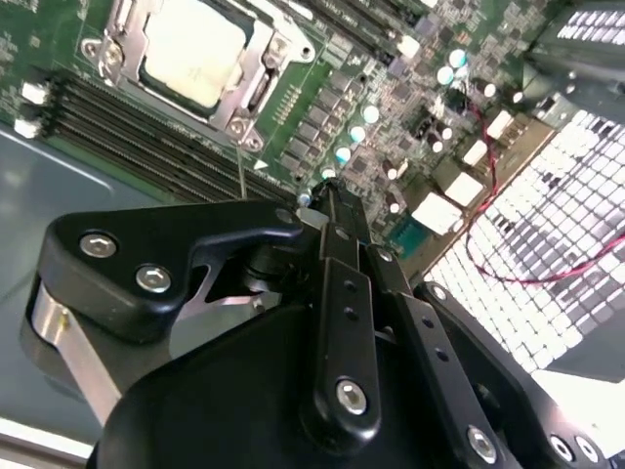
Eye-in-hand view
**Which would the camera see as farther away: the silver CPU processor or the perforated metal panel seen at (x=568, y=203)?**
the silver CPU processor

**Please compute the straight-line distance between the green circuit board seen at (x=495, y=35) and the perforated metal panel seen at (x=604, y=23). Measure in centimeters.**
about 4.7 cm

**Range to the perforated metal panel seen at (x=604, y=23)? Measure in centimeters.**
about 15.7 cm

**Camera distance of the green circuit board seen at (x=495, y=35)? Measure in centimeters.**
about 19.3 cm

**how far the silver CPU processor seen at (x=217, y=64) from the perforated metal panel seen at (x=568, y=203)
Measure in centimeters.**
about 17.2 cm

